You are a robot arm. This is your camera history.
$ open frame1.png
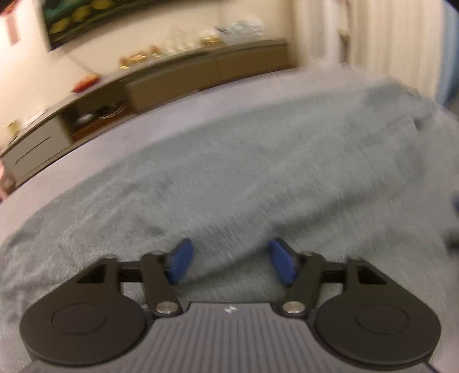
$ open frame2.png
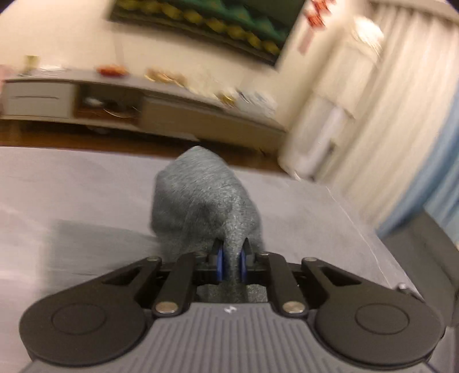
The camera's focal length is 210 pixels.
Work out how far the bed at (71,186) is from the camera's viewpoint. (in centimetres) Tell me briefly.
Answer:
It's roughly 31.9cm from the lens.
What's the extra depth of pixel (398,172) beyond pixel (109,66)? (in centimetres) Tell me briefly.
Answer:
Pixel (398,172) sits 29.2cm further back.
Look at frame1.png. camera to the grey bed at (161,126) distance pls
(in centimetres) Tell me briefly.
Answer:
About 36.5cm.
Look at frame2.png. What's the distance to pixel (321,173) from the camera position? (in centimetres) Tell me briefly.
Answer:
Around 209.4cm.
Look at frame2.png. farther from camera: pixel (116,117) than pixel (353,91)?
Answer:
Nope
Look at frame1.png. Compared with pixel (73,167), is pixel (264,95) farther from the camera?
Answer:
Yep
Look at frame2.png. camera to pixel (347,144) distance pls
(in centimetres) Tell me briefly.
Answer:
182.4cm from the camera.
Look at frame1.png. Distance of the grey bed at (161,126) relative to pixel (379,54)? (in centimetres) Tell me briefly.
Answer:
approx 180.8cm
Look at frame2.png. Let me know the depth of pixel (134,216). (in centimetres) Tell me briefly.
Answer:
Close to 33.6cm.
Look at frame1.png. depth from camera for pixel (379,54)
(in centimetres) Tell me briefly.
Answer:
That's 112.1cm.
